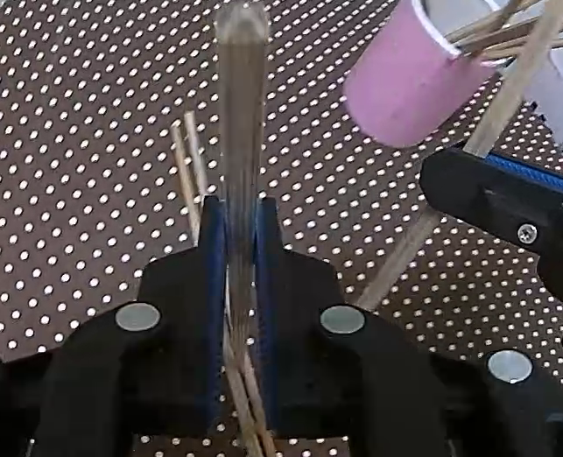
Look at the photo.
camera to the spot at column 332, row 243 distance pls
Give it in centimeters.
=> 35.1 cm
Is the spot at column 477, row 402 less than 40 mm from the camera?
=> No
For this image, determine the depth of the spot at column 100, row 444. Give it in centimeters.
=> 6.1 cm
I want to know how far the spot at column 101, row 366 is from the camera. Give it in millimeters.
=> 73 mm
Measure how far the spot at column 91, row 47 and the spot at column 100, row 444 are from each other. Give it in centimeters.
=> 33.4 cm
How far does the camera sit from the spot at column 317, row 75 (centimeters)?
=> 39.8 cm
